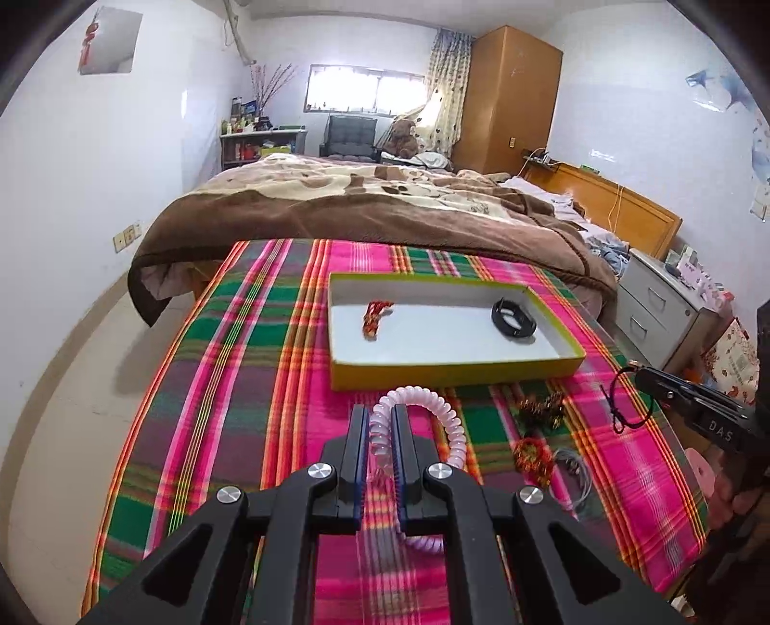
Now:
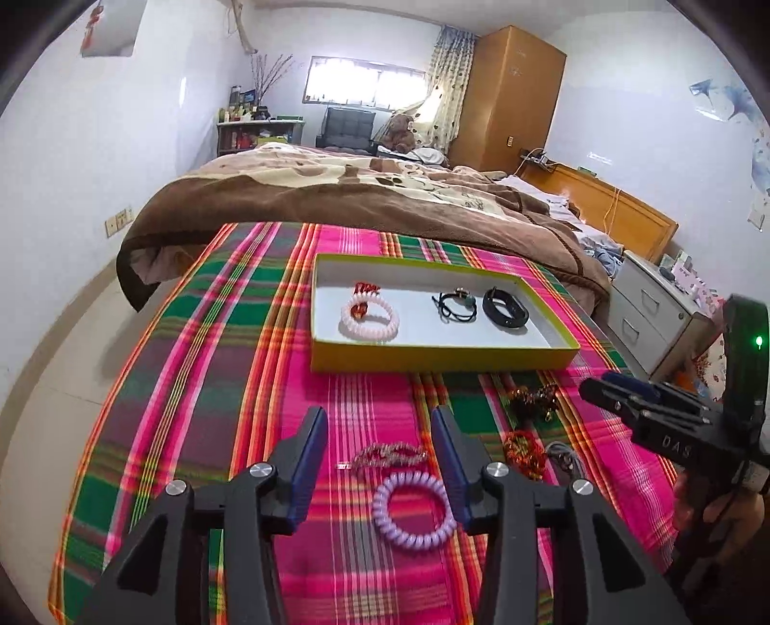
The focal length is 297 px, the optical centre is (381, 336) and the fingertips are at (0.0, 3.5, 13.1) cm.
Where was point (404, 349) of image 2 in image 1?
[419, 366]
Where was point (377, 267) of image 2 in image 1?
[389, 283]
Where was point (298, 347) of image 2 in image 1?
[317, 366]
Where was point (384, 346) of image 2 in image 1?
[400, 363]
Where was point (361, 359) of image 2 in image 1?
[378, 376]
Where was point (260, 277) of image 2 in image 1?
[276, 297]
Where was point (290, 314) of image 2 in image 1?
[308, 333]
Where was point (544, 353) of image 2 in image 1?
[551, 363]
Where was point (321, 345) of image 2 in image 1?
[340, 366]
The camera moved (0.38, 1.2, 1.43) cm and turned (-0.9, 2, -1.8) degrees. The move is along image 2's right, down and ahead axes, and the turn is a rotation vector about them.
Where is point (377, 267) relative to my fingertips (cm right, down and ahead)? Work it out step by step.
Same point in image 1: (389, 283)
Lens distortion: too large to triangulate
Estimated depth ≈ 34.2 cm
Right of the camera ≈ -0.5 cm
Down from the camera ≈ -8.1 cm
From the fingertips = (right, down, depth) - fingertips = (-0.5, -8.1, 34.2) - (0.0, 3.5, 13.1) = (-0.5, -11.6, 21.1) cm
Would the fingertips close on that exact spot? no
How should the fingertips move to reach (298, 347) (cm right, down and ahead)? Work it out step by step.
Same point in image 1: (317, 366)
Lens distortion: too large to triangulate
Estimated depth ≈ 24.7 cm
Right of the camera ≈ -7.1 cm
Down from the camera ≈ 1.0 cm
From the fingertips = (right, down, depth) - fingertips = (-7.1, 1.0, 24.7) - (0.0, 3.5, 13.1) = (-7.1, -2.5, 11.6) cm
Would the fingertips close on that exact spot? no
